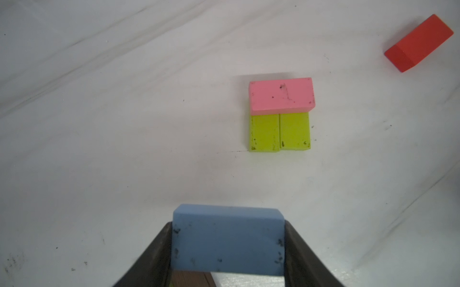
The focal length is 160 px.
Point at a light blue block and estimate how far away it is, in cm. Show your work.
Location: (224, 239)
Opposite edges: (172, 237), (284, 242)
Apparent span = √((284 − 172)² + (242 − 237)²) = 112 px
Real span ≈ 5.9 cm
Distance = focal length × real span ÷ apparent span = 160 × 5.9 ÷ 112 = 8.4 cm
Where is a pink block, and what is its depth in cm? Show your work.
Location: (277, 96)
Opposite edges: (250, 98), (313, 94)
Apparent span = √((313 − 250)² + (98 − 94)²) = 63 px
Real span ≈ 6.0 cm
Distance = focal length × real span ÷ apparent span = 160 × 6.0 ÷ 63 = 15.2 cm
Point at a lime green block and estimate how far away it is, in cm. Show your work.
Location: (294, 124)
Opposite edges: (280, 132), (309, 131)
Apparent span = √((309 − 280)² + (132 − 131)²) = 29 px
Real span ≈ 3.0 cm
Distance = focal length × real span ÷ apparent span = 160 × 3.0 ÷ 29 = 16.6 cm
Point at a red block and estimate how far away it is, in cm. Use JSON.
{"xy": [411, 51], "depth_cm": 17.4}
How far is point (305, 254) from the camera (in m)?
0.069
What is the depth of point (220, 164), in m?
0.175
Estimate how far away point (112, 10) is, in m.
0.211
